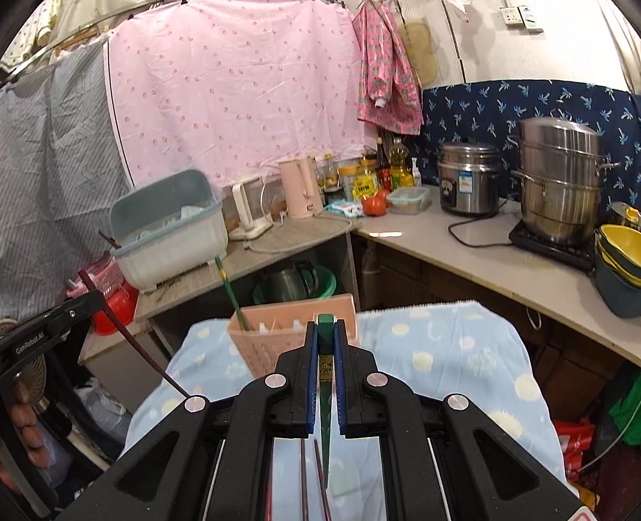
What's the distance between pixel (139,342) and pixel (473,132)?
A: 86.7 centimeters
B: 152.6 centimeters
B: 152.6 centimeters
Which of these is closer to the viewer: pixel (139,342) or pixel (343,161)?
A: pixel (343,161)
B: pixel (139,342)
B: pixel (139,342)
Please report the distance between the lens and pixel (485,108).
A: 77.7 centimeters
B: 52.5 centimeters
A: 77.7 centimeters
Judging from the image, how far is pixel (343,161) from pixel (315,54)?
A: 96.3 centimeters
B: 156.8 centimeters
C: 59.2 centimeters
C: 59.2 centimeters
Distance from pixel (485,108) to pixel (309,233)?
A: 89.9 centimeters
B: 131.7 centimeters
A: 89.9 centimeters
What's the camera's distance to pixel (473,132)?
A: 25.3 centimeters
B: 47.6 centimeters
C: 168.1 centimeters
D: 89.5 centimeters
D: 89.5 centimeters
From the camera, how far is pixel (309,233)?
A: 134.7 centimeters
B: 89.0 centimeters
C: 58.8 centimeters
B: 89.0 centimeters
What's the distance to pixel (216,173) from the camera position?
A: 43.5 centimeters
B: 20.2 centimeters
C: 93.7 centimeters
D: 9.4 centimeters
C: 93.7 centimeters
